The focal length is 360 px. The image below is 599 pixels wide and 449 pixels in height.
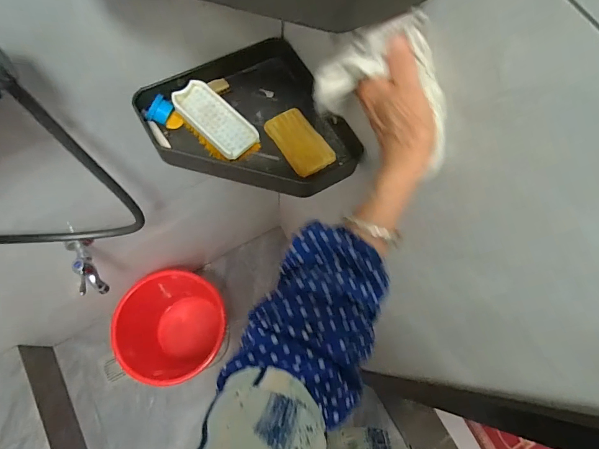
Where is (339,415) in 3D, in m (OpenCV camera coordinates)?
(0.031, 0.148, 0.280)

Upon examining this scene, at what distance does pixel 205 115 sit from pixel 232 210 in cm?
61.1

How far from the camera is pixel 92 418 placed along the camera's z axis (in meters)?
1.146

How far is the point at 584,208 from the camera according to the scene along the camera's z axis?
0.836ft

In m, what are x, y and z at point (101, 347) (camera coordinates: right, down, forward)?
(-0.659, 0.410, 1.209)

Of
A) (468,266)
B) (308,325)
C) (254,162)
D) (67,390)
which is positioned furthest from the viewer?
(67,390)

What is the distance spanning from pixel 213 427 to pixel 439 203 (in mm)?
307

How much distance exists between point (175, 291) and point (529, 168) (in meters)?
1.148

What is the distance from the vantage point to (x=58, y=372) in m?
1.157

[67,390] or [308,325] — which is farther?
[67,390]

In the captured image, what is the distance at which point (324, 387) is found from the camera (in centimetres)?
28.4

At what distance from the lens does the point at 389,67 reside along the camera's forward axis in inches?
12.30

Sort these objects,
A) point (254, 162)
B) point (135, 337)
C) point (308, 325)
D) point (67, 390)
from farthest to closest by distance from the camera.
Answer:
point (67, 390), point (135, 337), point (254, 162), point (308, 325)

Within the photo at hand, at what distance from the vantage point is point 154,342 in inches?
45.24

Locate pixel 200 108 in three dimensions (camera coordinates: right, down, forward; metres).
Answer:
(-0.141, -0.164, 0.513)

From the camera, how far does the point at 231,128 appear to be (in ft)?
1.645

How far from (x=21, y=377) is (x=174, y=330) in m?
0.422

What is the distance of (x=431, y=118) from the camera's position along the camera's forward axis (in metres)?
0.312

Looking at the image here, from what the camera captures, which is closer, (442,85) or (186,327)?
(442,85)

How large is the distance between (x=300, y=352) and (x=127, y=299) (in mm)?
889

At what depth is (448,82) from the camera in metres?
0.308

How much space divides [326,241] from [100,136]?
1.411 feet

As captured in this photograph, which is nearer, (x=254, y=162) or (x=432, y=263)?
(x=432, y=263)
